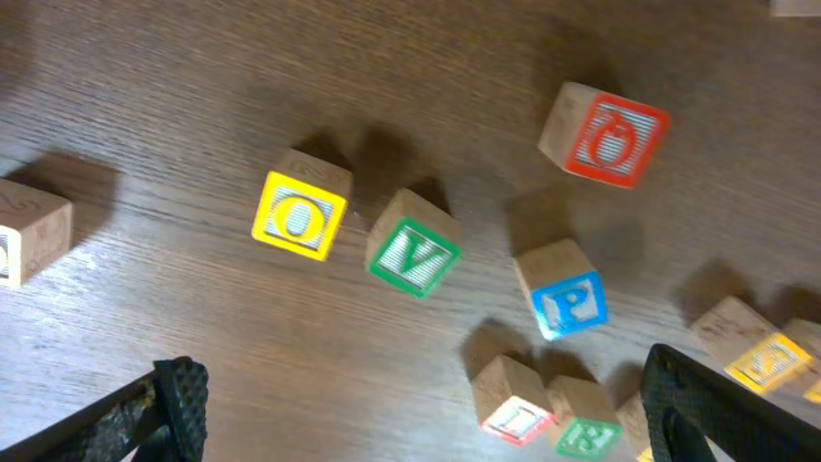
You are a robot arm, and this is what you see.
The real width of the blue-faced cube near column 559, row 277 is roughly 0.032 meters.
